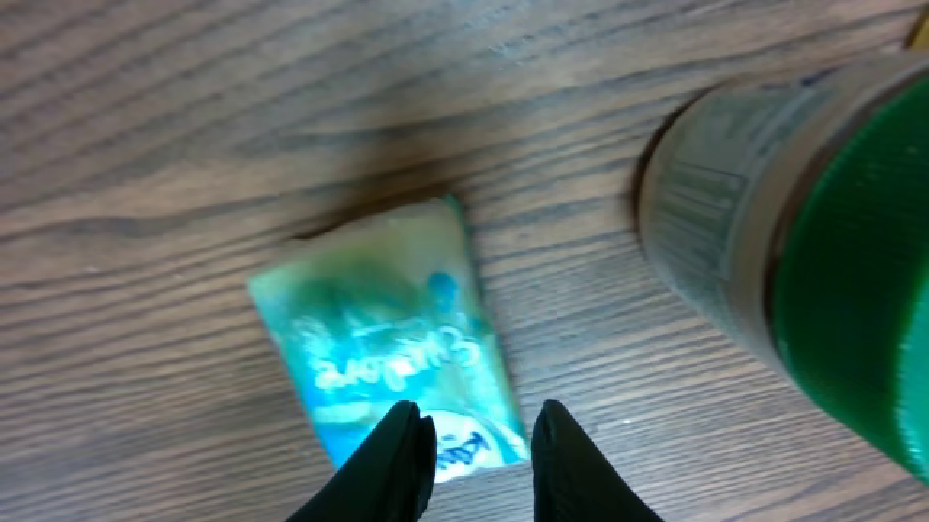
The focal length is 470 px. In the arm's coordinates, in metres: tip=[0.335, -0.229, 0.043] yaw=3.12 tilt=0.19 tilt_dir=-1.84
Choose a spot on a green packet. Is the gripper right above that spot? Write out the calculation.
Green packet: at (369, 299)
Going straight down, the gripper lands at: (457, 368)
Offset right in the picture ≈ -0.021 m
Offset up in the picture ≈ 0.019 m
Picture right, in the arm's axes = (cos(yaw), sin(yaw)) = (cos(3.12), sin(3.12)) = (-1.000, 0.022)
Picture up, in the arm's axes = (-sin(yaw), cos(yaw)) = (-0.022, -1.000)
Move = offset right × picture right + offset up × picture up = -0.021 × (-1.000, 0.022) + 0.019 × (-0.022, -1.000) = (0.021, -0.019) m
Goal = tip + move = (0.335, -0.229) + (0.021, -0.019) = (0.356, -0.248) m
Distance to move = √(0.021² + (-0.019)²) = 0.028 m
Lined up (within 0.02 m)? 0.028 ≥ 0.02, so no
